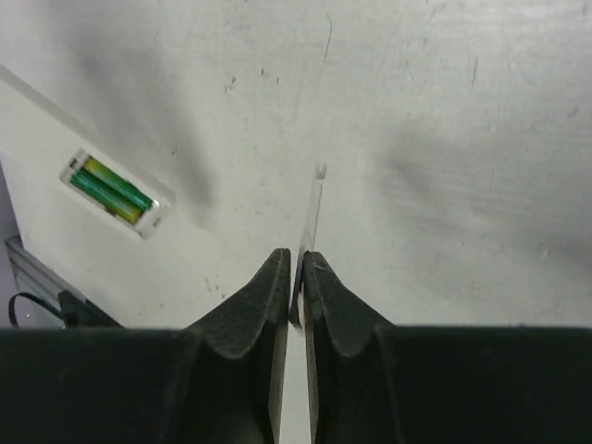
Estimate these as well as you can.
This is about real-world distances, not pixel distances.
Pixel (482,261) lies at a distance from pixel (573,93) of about 7 centimetres.
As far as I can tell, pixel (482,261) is 17 centimetres from the camera.
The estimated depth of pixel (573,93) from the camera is 14 centimetres.
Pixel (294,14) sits 20 centimetres from the camera.
